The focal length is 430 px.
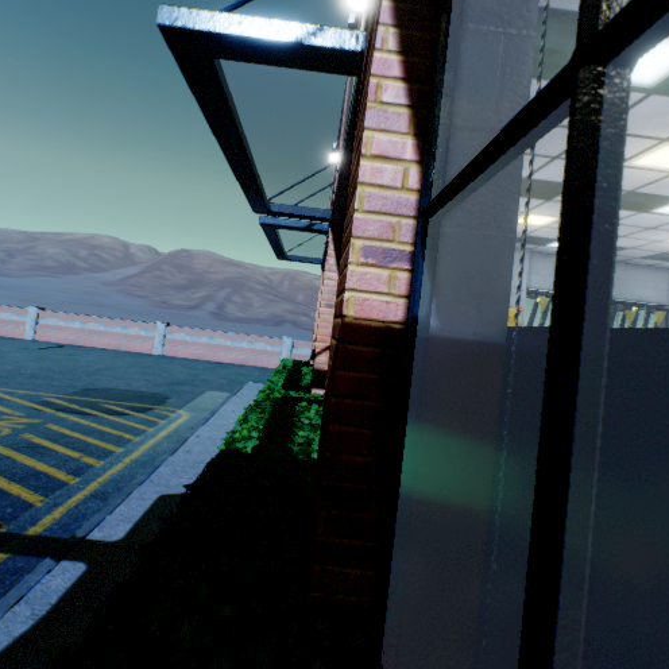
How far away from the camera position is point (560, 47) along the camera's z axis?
386cm

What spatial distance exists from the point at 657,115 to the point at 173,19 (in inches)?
206

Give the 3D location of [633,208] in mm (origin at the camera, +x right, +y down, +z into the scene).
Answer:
(5479, -2348, 7952)

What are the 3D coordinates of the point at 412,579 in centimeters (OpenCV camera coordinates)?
(31, 99, 186)

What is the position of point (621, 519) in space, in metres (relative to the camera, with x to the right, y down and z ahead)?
(0.72, 0.46, 1.15)

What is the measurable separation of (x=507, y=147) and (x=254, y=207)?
5771mm

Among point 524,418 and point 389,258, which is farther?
point 389,258

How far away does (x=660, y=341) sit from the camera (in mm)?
1057

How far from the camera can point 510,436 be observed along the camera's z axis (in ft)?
5.75

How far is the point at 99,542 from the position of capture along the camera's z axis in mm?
4026

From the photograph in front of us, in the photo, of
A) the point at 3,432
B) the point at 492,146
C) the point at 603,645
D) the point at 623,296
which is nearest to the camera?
the point at 492,146

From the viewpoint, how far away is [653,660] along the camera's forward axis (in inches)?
40.3

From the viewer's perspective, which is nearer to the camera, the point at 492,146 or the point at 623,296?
the point at 492,146

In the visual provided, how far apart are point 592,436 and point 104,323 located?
22398 mm

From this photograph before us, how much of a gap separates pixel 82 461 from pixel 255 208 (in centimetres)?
442

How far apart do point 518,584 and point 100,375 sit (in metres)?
13.7

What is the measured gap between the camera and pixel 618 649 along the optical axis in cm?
113

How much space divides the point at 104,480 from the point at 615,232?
20.8 ft

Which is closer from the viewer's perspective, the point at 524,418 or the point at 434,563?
the point at 524,418

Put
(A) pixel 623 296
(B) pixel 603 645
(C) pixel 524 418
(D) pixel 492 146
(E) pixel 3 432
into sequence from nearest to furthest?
(D) pixel 492 146
(B) pixel 603 645
(C) pixel 524 418
(E) pixel 3 432
(A) pixel 623 296

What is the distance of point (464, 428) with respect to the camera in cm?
186

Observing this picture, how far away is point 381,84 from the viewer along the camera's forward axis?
5.88ft

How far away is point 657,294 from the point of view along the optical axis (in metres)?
12.8
